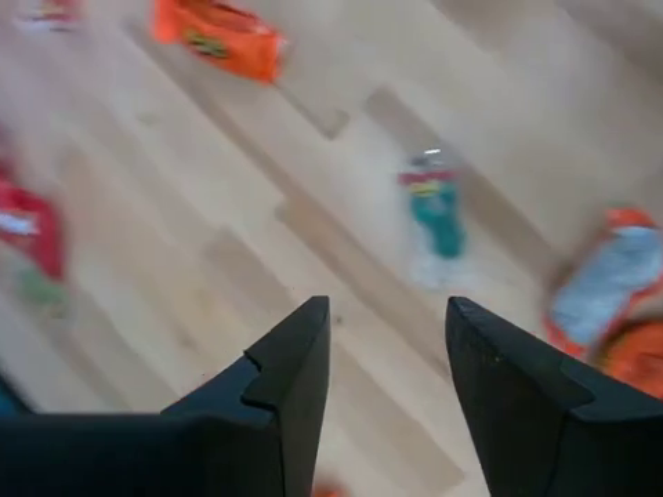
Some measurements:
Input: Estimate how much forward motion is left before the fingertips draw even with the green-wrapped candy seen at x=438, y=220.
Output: 5.3 in
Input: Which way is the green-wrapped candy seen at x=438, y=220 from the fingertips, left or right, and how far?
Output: right 1.3 in
